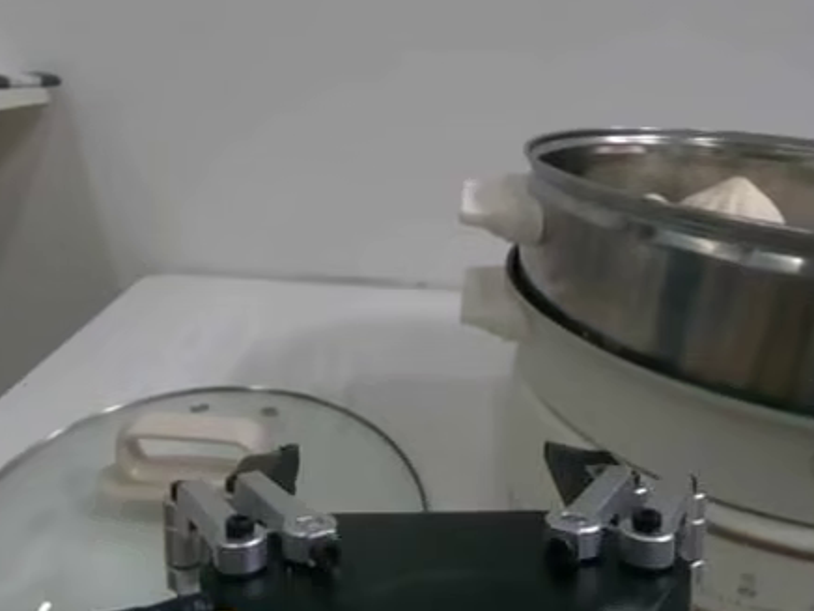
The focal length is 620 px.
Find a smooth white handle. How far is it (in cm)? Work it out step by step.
Location: (501, 208)
Endpoints: (462, 209), (540, 209)
Span in pixels = 540 - 462 = 78 px
True span ≈ 4.2 cm
Distance from the camera = focal length × true span / span in pixels = 620 × 4.2 / 78 = 33.4 cm
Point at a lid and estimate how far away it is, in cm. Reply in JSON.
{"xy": [47, 546], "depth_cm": 35.3}
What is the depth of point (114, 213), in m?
0.722
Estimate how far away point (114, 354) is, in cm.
55.8
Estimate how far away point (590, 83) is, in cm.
62.5
